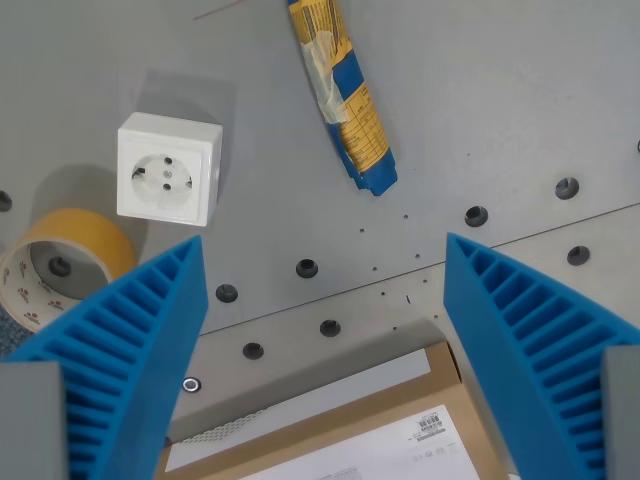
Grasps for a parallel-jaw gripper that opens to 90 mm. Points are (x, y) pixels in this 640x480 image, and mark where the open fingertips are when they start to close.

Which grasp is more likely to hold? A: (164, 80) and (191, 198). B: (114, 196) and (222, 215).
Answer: B

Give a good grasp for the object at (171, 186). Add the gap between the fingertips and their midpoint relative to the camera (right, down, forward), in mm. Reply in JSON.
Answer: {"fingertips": [[111, 158], [230, 176]], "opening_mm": 83, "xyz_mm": [-108, -56, 432]}

